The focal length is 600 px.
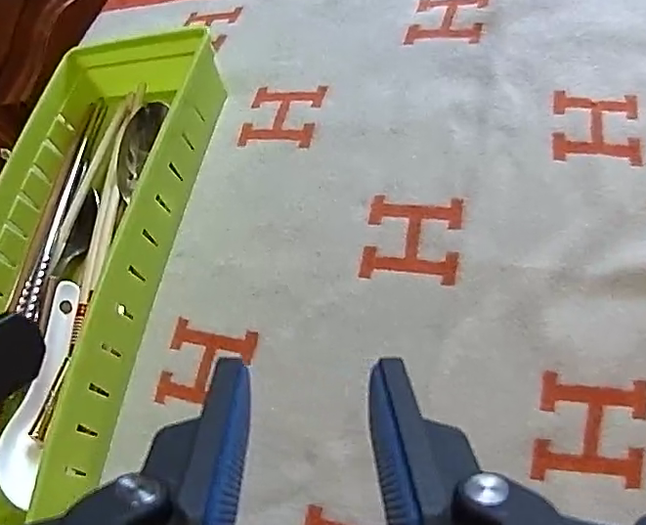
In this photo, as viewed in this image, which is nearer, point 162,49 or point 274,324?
point 274,324

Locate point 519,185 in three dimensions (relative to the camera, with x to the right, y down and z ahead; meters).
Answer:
(0.094, -0.036, 0.273)

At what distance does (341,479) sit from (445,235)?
0.391 feet

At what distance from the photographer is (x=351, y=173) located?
0.305 meters

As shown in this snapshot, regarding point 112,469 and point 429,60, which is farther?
point 429,60

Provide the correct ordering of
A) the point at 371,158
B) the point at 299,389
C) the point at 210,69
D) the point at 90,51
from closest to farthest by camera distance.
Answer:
the point at 299,389 → the point at 371,158 → the point at 210,69 → the point at 90,51

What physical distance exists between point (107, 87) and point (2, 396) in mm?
311

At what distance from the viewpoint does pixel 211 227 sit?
316 millimetres

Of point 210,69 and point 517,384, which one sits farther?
point 210,69

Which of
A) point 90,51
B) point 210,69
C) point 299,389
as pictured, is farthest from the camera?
point 90,51

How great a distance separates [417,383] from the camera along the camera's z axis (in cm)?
24.6

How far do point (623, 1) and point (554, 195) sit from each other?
150 mm

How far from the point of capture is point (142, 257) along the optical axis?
292 mm

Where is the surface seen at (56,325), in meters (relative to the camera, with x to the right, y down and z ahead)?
(-0.141, 0.035, 0.294)

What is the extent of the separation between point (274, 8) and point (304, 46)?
0.053 m

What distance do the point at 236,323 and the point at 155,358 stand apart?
4.6 cm

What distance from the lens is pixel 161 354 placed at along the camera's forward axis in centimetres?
28.9

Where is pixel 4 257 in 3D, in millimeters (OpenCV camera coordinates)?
(-193, 0, 327)

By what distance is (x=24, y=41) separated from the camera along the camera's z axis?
0.527m

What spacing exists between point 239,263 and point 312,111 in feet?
0.324

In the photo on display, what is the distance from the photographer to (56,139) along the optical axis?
361mm

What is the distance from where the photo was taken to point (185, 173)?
1.063 feet

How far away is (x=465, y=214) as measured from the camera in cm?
27.5
